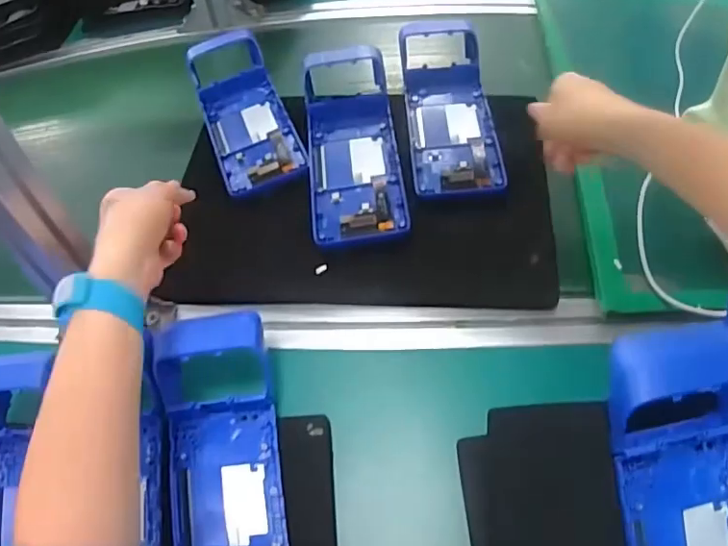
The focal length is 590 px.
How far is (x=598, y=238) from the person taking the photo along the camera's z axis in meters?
0.464

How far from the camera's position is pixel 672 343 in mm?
288

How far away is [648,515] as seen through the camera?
290mm

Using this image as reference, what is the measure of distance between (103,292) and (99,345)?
3.5 cm

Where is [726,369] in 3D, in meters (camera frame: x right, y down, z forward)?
(0.195, 0.053, 0.275)

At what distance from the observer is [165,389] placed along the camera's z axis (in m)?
0.415

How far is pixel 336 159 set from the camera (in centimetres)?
54.3

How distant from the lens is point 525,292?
0.457 meters

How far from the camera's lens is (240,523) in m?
0.370

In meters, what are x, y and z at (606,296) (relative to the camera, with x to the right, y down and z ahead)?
(0.188, 0.018, 0.434)

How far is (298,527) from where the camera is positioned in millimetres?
363

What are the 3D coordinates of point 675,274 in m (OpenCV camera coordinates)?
(0.253, 0.001, 0.436)

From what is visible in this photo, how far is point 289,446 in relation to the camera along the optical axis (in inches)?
15.60
